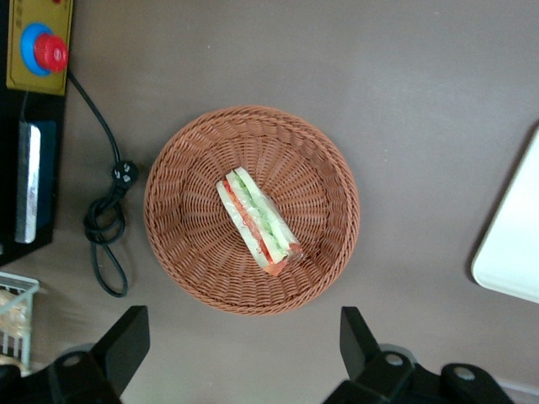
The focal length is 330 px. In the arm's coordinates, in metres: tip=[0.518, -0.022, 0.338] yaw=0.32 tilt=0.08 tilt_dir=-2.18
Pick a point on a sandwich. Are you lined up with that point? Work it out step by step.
Sandwich: pixel (256, 221)
Going straight down, the gripper lands at: (273, 202)
Error right in the picture ≈ -0.020 m
Error up in the picture ≈ -0.018 m
Picture right, in the arm's axes = (cos(yaw), sin(yaw)) = (cos(0.32), sin(0.32)) = (0.949, 0.315)
Picture up, in the arm's axes = (-sin(yaw), cos(yaw)) = (-0.315, 0.949)
Move = error right × picture right + error up × picture up = -0.020 × (0.949, 0.315) + (-0.018) × (-0.315, 0.949) = (-0.013, -0.023) m
New position = tip + move = (0.518, -0.022) + (-0.013, -0.023) = (0.505, -0.045) m
Length of the move = √((-0.013)² + (-0.023)²) = 0.026 m
Lined up (within 0.02 m)? 0.026 ≥ 0.02, so no
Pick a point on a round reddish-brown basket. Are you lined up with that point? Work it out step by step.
Round reddish-brown basket: pixel (168, 245)
Going straight down, the gripper lands at: (273, 202)
Error right in the picture ≈ -0.155 m
Error up in the picture ≈ -0.069 m
Picture right, in the arm's axes = (cos(yaw), sin(yaw)) = (cos(0.32), sin(0.32)) = (0.949, 0.315)
Picture up, in the arm's axes = (-sin(yaw), cos(yaw)) = (-0.315, 0.949)
Move = error right × picture right + error up × picture up = -0.155 × (0.949, 0.315) + (-0.069) × (-0.315, 0.949) = (-0.125, -0.114) m
New position = tip + move = (0.518, -0.022) + (-0.125, -0.114) = (0.393, -0.136) m
Length of the move = √((-0.125)² + (-0.114)²) = 0.169 m
Lined up (within 0.02 m)? 0.169 ≥ 0.02, so no
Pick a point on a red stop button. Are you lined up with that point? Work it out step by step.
Red stop button: pixel (46, 51)
Going straight down, the gripper lands at: (273, 202)
Error right in the picture ≈ -0.265 m
Error up in the picture ≈ 0.186 m
Picture right, in the arm's axes = (cos(yaw), sin(yaw)) = (cos(0.32), sin(0.32)) = (0.949, 0.315)
Picture up, in the arm's axes = (-sin(yaw), cos(yaw)) = (-0.315, 0.949)
Move = error right × picture right + error up × picture up = -0.265 × (0.949, 0.315) + 0.186 × (-0.315, 0.949) = (-0.310, 0.093) m
New position = tip + move = (0.518, -0.022) + (-0.310, 0.093) = (0.208, 0.071) m
Length of the move = √((-0.310)² + 0.093²) = 0.324 m
Lined up (within 0.02 m)? 0.324 ≥ 0.02, so no
